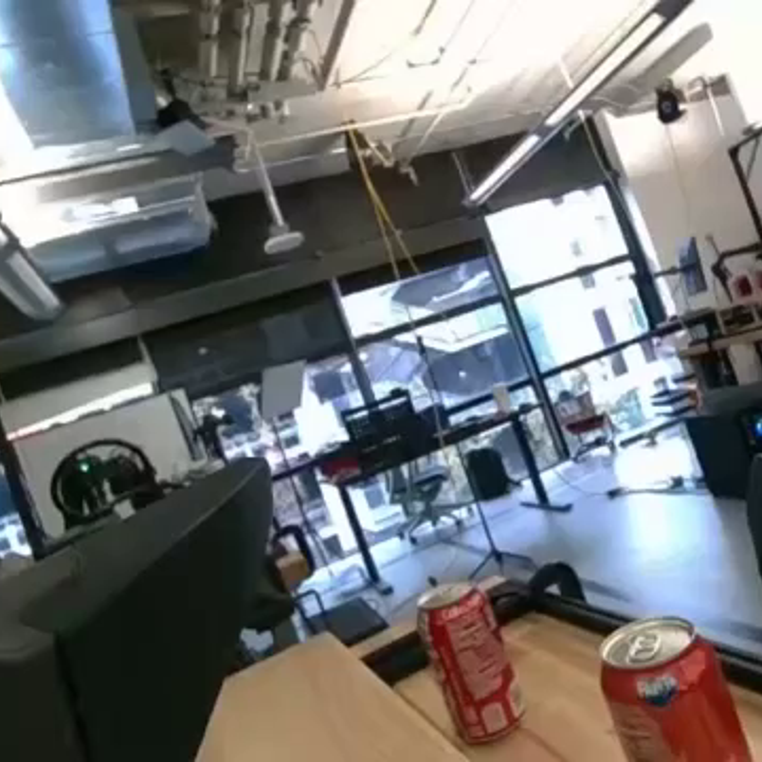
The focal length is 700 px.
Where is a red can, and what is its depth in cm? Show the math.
Position in the image: (663, 686)
Edges: (612, 718), (724, 681)
Span in pixels = sqrt((724 - 612)^2 + (718 - 681)^2) = 118 px
Real span: about 6.4 cm
Depth = focal length * real span / span in pixels = 700 * 6.4 / 118 = 38.0 cm
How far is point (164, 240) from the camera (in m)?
4.308
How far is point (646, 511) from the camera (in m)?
3.817
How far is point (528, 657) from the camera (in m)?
0.703
